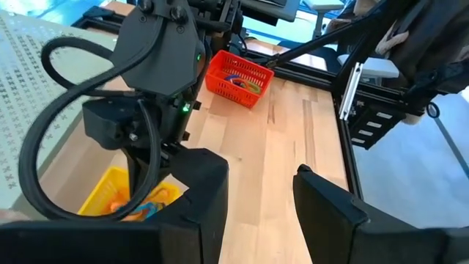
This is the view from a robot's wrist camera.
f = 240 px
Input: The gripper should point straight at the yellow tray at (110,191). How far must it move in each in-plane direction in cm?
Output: 20.5 centimetres to the left and 15.1 centimetres down
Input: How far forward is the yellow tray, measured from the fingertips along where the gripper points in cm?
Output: about 21.3 centimetres
